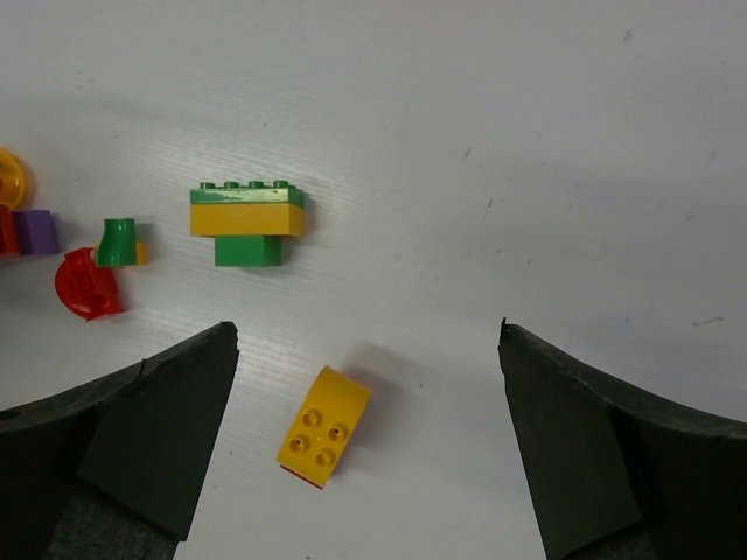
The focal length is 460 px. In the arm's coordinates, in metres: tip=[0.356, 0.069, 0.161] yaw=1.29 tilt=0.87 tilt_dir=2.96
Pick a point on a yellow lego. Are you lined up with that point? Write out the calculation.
Yellow lego: pixel (326, 426)
Where the gripper would land, going straight down: (406, 304)
Offset right in the picture ≈ -0.039 m
Offset up in the picture ≈ -0.063 m
Picture right, in the arm's axes = (cos(yaw), sin(yaw)) = (cos(1.29), sin(1.29)) = (0.277, 0.961)
Picture up, in the arm's axes = (-sin(yaw), cos(yaw)) = (-0.961, 0.277)
Move = offset right · picture right + offset up · picture up = -0.039 · (0.277, 0.961) + (-0.063) · (-0.961, 0.277) = (0.050, -0.055) m
Target = tip + move = (0.356, 0.069) + (0.050, -0.055) = (0.406, 0.014) m
Distance to move = √(0.050² + (-0.055)²) = 0.074 m
Lined up (within 0.02 m)? 0.074 ≥ 0.02, so no
